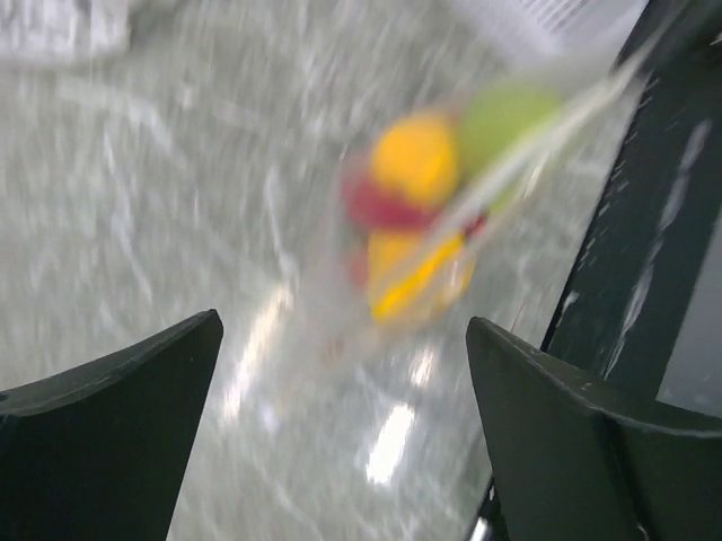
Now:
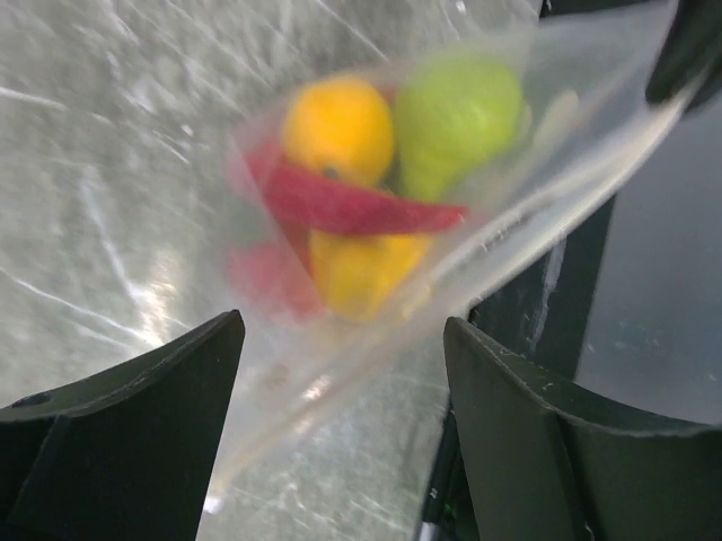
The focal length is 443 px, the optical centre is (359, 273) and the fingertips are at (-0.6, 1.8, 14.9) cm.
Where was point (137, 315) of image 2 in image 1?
[281, 277]
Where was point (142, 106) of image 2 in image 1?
[316, 134]
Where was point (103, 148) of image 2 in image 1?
[285, 161]
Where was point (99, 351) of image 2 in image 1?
[250, 298]
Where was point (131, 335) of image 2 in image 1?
[274, 291]
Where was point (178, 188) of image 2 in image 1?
[329, 193]
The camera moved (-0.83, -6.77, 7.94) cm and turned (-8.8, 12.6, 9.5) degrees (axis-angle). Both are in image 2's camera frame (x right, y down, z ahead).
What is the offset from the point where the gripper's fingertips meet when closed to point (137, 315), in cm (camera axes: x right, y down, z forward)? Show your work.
Same point in image 1: (281, 277)
Lens distortion: small
Without the rotation = (281, 277) rotated by (8.8, -12.6, -9.5) degrees = (170, 229)
Disparity in y = 229 - 315 = -86 px
Pixels from centre = 229 - 273 = -44 px
Depth = (focal length * move down - pixels from centre * move ahead) / disparity = (443 * (-6.77) - (-44) * 7.94) / (-86) = (-2999.11 - (-349.36)) / (-86) = -2649.75 / (-86) = 30.8 cm
Right of the camera ~ -15.6 cm
Down from the camera ~ 2.9 cm
Offset = (right, down, depth) - fingertips = (-15.6, 2.9, 30.8) - (-0.6, 1.8, 14.9) = (-15.0, 1.1, 15.9) cm
Between the fingers? no
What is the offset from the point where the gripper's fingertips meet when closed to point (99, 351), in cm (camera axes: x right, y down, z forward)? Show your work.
Same point in image 1: (250, 298)
Lens distortion: small
Without the rotation = (250, 298) rotated by (8.8, -12.6, -9.5) degrees = (140, 257)
Disparity in y = 257 - 351 = -94 px
Pixels from centre = 257 - 273 = -16 px
Depth = (focal length * move down - pixels from centre * move ahead) / disparity = (443 * (-6.77) - (-16) * 7.94) / (-94) = (-2999.11 - (-127.04)) / (-94) = -2872.07 / (-94) = 30.6 cm
Right of the camera ~ -18.2 cm
Down from the camera ~ 5.4 cm
Offset = (right, down, depth) - fingertips = (-18.2, 5.4, 30.6) - (-0.6, 1.8, 14.9) = (-17.6, 3.6, 15.7) cm
Between the fingers? no
